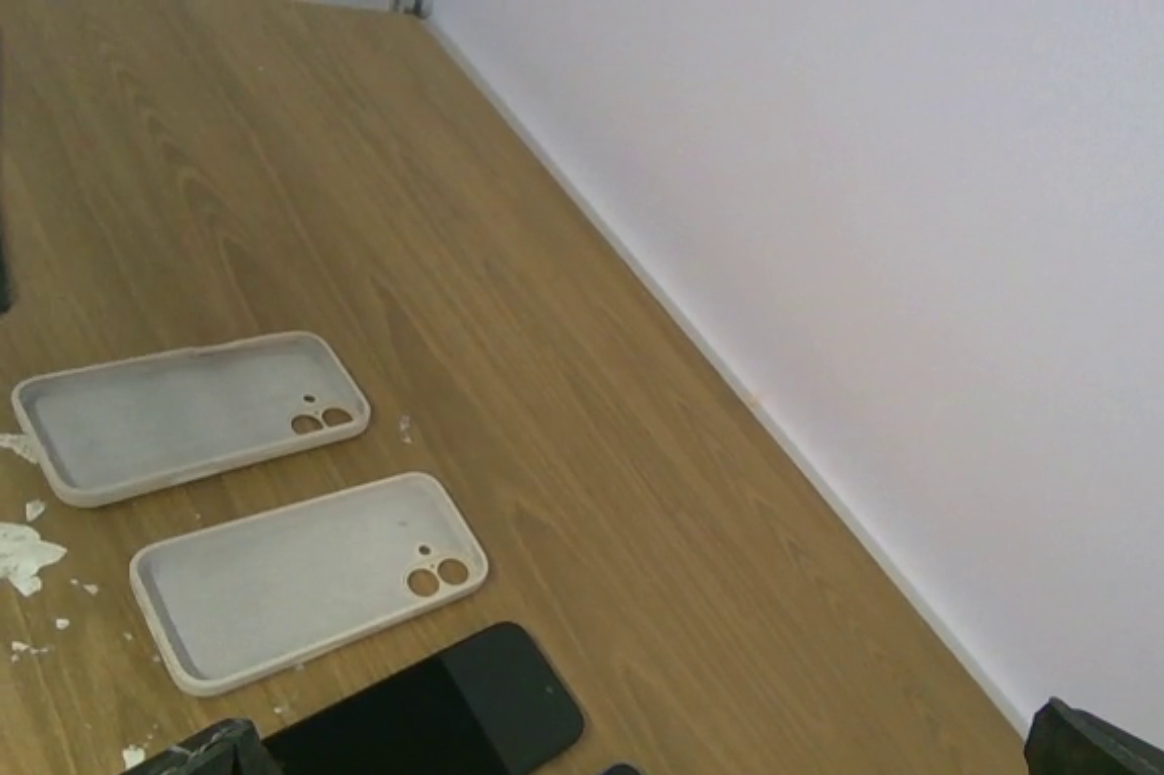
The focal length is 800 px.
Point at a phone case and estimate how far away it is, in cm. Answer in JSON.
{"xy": [245, 597], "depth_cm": 35.8}
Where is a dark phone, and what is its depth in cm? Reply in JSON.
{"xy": [397, 759], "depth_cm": 34.1}
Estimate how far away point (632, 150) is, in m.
0.661
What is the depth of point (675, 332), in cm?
62.4
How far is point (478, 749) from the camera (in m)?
0.358
